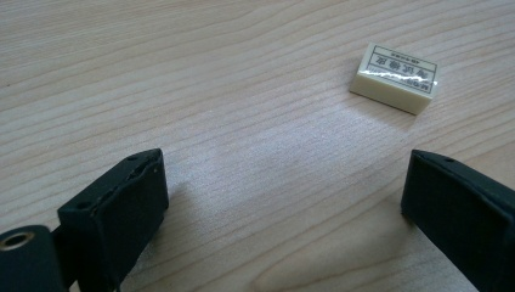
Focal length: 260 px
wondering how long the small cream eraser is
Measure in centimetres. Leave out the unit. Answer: 3.2
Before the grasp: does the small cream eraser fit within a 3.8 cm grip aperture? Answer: Yes.
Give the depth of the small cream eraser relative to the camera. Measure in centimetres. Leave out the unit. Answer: 11.1
